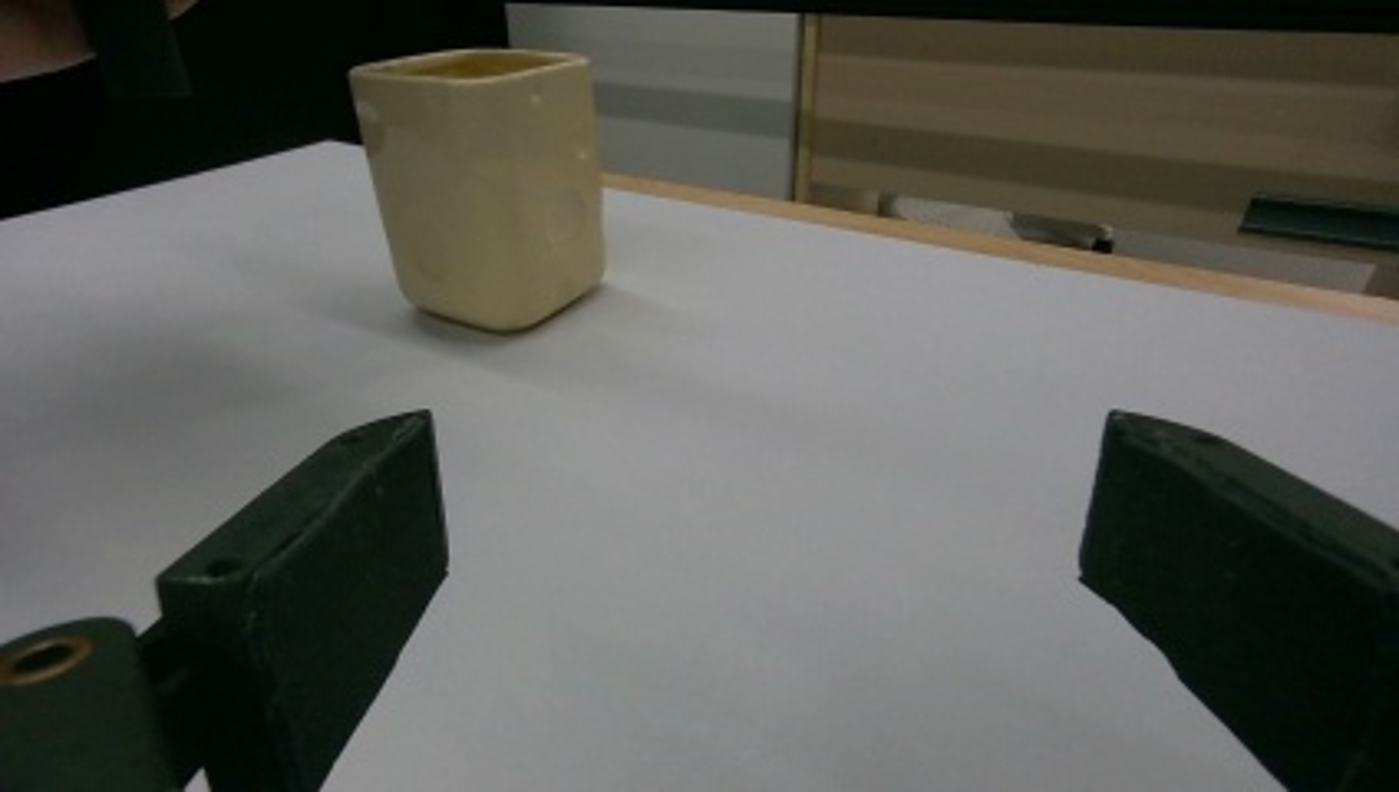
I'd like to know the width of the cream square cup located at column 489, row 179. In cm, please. About 9.6 cm
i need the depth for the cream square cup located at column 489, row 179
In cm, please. About 28.5 cm
